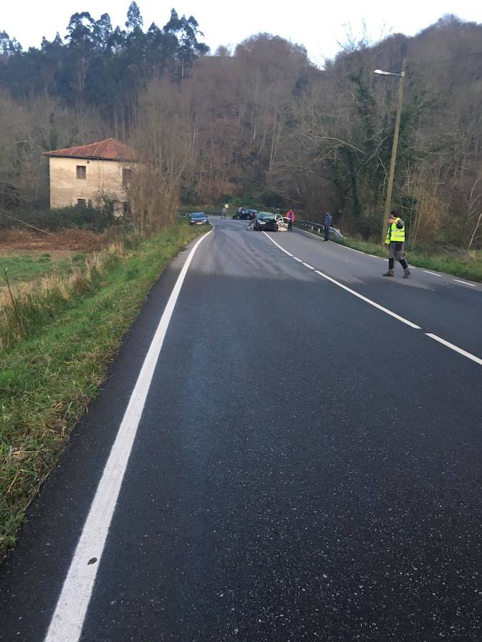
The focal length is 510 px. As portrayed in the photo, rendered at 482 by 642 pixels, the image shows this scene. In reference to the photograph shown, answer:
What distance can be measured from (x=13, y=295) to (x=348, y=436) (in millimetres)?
8665

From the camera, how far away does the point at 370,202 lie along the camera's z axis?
3616 centimetres

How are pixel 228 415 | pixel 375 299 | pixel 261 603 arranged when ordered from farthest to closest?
pixel 375 299, pixel 228 415, pixel 261 603

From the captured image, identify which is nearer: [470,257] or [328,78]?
[470,257]

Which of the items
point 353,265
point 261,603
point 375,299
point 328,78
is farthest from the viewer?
point 328,78

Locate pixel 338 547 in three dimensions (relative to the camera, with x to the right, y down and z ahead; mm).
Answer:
(550, 1283, 2861)

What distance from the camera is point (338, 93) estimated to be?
127 ft

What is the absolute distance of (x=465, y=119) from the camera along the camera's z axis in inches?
1850

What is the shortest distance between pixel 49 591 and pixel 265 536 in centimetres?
118

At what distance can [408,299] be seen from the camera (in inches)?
438

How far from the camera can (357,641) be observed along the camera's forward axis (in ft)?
7.42

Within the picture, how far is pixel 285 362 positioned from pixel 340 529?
129 inches

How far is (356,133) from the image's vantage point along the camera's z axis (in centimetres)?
3494

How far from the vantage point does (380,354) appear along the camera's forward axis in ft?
21.9

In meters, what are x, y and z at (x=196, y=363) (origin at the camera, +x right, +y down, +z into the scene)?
(-0.54, 0.51, 6.12)

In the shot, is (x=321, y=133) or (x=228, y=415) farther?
(x=321, y=133)

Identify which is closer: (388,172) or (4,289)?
(4,289)

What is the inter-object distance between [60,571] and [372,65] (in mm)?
41343

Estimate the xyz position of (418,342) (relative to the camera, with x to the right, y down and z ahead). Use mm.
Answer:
(2597, 309, 7414)

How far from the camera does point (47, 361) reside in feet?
19.6

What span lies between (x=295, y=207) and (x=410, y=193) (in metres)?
34.6

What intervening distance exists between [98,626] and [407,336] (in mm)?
6376

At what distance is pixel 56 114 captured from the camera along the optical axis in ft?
257
